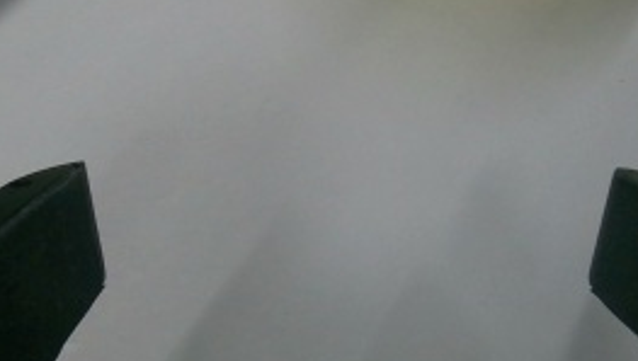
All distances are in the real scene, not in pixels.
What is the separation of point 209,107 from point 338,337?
7.6cm

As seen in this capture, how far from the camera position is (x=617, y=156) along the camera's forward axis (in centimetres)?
13.9

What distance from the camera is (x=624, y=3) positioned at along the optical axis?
0.532 feet

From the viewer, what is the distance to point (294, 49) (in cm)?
16.3

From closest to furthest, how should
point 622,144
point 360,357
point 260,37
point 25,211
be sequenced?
point 25,211 < point 360,357 < point 622,144 < point 260,37

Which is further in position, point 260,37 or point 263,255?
point 260,37

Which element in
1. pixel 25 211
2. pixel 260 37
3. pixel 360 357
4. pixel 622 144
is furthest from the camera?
pixel 260 37

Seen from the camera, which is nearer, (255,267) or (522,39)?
(255,267)

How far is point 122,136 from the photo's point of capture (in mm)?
152

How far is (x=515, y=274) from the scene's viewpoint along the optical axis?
126mm

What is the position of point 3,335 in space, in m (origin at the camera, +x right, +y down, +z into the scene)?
(-0.041, 0.020, 0.066)

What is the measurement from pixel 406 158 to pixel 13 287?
0.101m

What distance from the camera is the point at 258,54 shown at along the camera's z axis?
16.3 centimetres

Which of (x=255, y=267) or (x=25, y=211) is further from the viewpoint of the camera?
(x=255, y=267)

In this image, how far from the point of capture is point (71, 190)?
0.274 ft

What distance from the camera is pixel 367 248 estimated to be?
132 mm

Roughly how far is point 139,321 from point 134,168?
0.044 metres

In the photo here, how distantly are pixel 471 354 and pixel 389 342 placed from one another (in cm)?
1.9

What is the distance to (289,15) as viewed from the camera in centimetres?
16.9

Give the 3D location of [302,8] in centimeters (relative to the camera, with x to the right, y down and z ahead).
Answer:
(-0.5, -5.5, 17.0)

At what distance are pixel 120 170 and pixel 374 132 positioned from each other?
7.2cm

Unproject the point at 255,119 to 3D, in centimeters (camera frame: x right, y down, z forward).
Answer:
(-1.8, -1.7, 15.2)

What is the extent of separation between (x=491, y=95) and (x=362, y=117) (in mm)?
37
